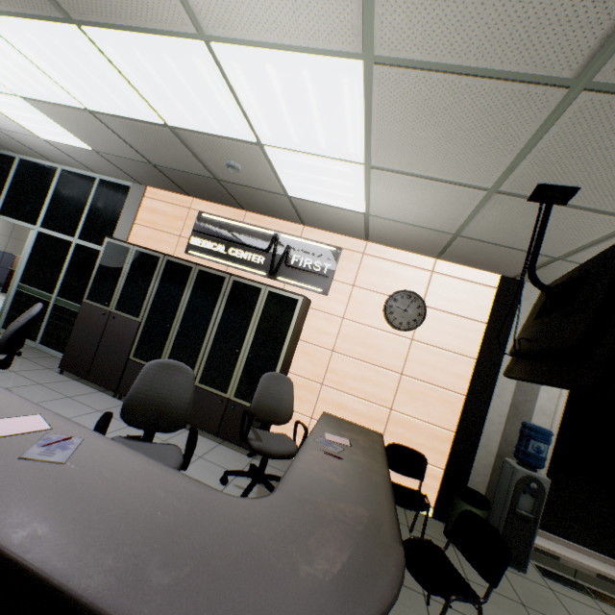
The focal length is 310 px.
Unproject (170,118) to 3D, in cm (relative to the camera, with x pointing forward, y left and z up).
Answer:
(286, 127, 176)

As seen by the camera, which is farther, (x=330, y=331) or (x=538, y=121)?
(x=330, y=331)

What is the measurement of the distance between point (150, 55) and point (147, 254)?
9.69 ft

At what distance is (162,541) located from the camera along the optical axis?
1330 mm

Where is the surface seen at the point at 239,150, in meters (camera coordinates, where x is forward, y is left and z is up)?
(3.03, 0.67, 1.55)

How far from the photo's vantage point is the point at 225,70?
6.67 ft

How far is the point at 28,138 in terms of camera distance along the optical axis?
15.9 feet

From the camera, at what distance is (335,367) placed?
4422 mm

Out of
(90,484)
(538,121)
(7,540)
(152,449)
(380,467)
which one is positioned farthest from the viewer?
(380,467)

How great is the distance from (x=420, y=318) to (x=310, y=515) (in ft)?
9.94

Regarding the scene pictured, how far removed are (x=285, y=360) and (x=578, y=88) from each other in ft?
11.8

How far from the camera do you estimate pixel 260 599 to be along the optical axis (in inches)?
47.7

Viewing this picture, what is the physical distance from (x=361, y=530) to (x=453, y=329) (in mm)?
3049

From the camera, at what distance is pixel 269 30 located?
5.38 feet

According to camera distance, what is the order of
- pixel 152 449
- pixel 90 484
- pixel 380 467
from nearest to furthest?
pixel 90 484 < pixel 152 449 < pixel 380 467

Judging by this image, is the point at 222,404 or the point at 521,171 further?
the point at 222,404

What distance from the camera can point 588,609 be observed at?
3105 millimetres

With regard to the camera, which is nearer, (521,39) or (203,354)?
(521,39)

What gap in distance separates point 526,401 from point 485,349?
2.61ft

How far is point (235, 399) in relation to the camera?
407cm

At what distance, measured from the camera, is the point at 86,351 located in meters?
4.58

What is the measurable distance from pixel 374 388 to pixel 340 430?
89cm

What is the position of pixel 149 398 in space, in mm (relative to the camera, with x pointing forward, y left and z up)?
(2490, 1280, -735)
